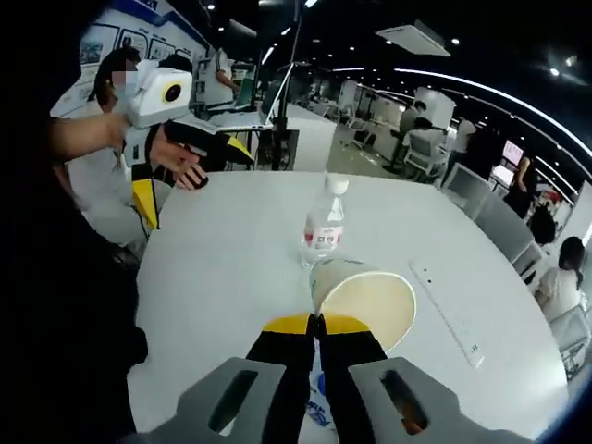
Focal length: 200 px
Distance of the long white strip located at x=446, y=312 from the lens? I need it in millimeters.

It's roughly 317 millimeters from the lens.

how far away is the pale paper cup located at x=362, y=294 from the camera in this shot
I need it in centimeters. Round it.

12 centimeters.

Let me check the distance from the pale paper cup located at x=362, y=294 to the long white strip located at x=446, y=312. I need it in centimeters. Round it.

My estimate is 35 centimeters.

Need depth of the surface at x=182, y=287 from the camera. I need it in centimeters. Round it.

About 27 centimeters from the camera.

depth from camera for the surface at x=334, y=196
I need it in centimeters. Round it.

Its depth is about 27 centimeters.

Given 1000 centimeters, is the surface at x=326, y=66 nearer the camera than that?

Yes.

